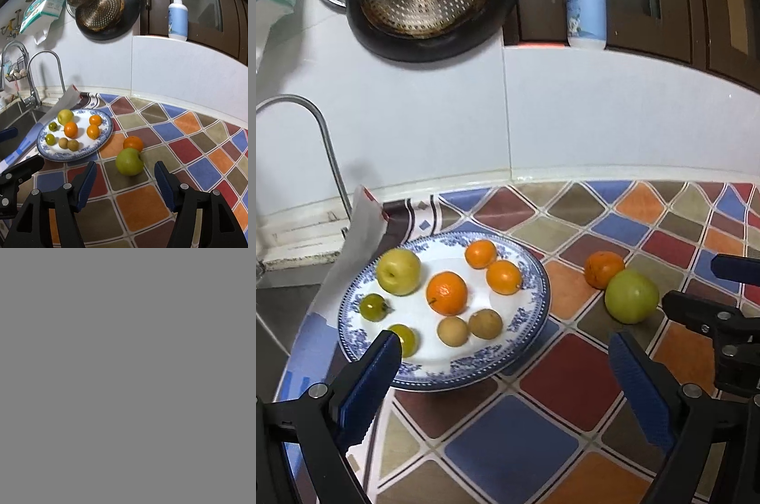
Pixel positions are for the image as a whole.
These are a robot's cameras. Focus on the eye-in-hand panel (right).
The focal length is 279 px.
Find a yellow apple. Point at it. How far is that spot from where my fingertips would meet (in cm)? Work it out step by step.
Where the fingertips would meet: pixel (503, 329), depth ≈ 13.1 cm
Yellow apple: pixel (398, 271), depth ≈ 25.9 cm
Forward = object depth - fingertip depth = 25.9 - 13.1 = 12.8 cm
Right of the fingertips ≈ -10.4 cm
Down from the fingertips ≈ -2.1 cm
Distance = sqrt(forward^2 + right^2 + down^2) = sqrt(12.8^2 + (-10.4)^2 + (-2.1)^2) = 16.6 cm
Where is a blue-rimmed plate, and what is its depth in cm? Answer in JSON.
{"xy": [530, 312], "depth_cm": 24.3}
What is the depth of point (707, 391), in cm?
16.4
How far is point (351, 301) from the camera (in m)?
0.27
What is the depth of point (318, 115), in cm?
23.5
